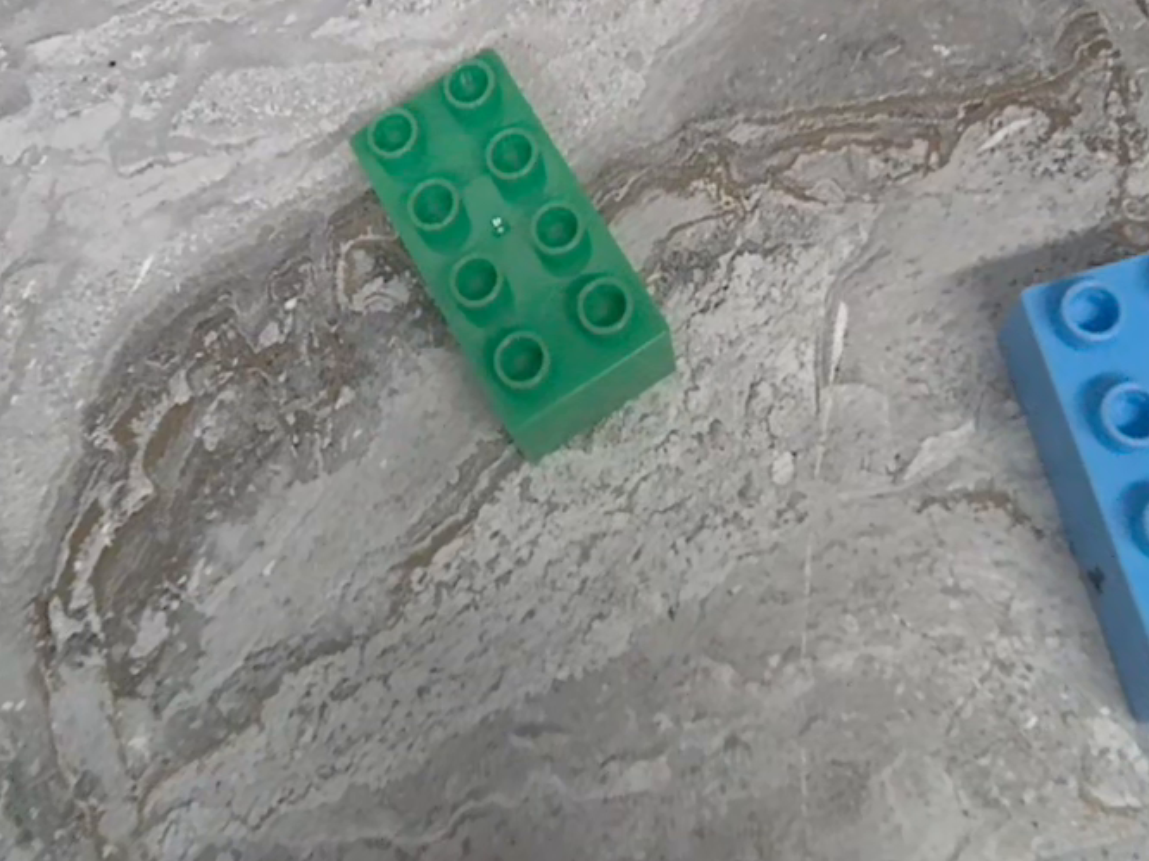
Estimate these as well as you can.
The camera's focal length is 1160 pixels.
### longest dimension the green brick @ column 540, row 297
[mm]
about 67 mm

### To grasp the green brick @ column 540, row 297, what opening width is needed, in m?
about 0.031 m

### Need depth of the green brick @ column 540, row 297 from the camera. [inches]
about 7.9 in

